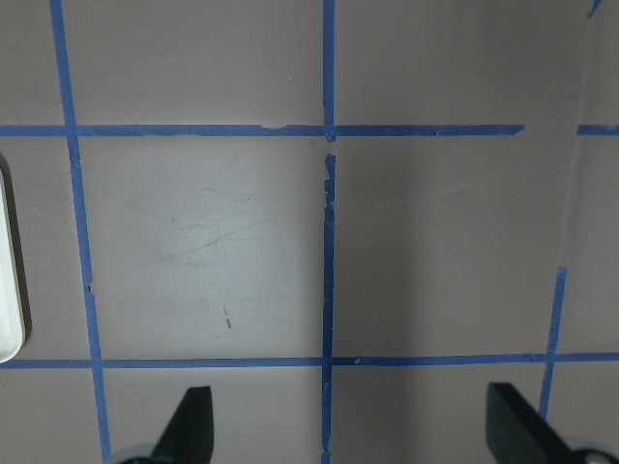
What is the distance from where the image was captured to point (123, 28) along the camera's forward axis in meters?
0.397

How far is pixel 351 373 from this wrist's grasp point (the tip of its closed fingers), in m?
0.335

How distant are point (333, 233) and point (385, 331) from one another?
12.0 cm

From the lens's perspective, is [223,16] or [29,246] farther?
[29,246]

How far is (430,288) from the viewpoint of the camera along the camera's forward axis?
1.514ft

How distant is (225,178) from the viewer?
430 millimetres

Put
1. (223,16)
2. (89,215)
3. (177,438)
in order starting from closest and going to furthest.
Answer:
(177,438)
(223,16)
(89,215)

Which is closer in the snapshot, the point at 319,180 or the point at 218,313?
the point at 319,180

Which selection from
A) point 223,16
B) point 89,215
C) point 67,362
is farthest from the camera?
point 67,362

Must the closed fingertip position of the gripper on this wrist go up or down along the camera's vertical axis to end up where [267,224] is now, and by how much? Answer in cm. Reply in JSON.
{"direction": "up", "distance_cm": 6.6}

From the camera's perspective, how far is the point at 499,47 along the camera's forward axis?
410 mm

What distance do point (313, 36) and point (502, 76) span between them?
0.585ft

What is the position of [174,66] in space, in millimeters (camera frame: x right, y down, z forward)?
(-124, -152, 405)

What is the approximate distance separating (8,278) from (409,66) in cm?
43.8

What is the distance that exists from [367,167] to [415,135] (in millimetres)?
54

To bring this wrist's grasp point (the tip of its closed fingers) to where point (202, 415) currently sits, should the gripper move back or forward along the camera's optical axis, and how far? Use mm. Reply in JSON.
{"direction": "back", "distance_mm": 28}

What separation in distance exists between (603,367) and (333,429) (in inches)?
11.92

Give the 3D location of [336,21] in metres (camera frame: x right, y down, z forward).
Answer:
(0.021, -0.190, 0.401)

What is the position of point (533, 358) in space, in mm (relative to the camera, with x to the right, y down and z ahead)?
(238, 134, 483)

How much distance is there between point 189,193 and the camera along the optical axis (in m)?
0.432

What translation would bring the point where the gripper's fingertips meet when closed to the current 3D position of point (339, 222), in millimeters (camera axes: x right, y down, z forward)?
(15, -68, 283)

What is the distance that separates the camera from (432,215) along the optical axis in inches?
17.47

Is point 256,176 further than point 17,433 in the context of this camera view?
No

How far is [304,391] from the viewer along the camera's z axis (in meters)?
0.484

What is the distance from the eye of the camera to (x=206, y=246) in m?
0.444

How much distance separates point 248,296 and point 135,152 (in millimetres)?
176

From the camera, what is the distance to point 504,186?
0.439 m
